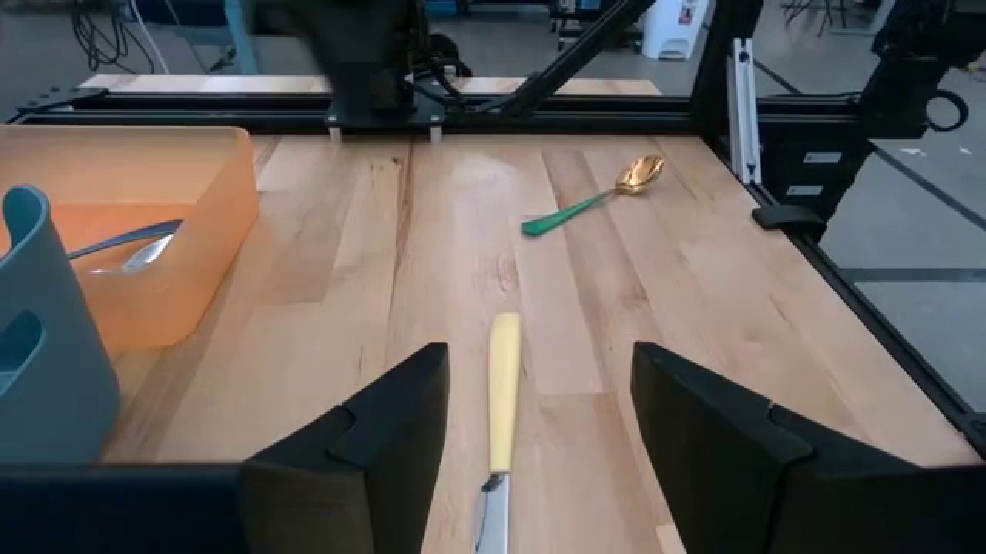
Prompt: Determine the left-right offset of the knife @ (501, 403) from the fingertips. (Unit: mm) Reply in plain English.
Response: I need to move sideways to line up with the knife @ (501, 403), and the move is 8 millimeters to the left.

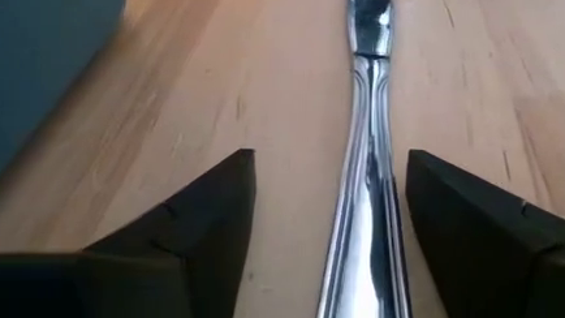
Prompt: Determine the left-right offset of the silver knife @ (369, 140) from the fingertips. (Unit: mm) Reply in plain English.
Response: I need to move sideways to line up with the silver knife @ (369, 140), and the move is 10 millimeters to the right.

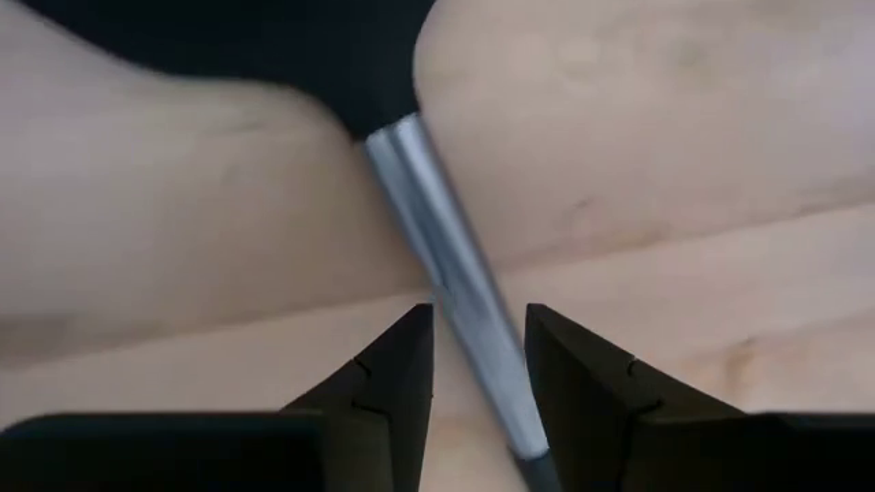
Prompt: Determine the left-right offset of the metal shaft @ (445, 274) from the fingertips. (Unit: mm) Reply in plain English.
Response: I need to move sideways to line up with the metal shaft @ (445, 274), and the move is 9 millimeters to the left.

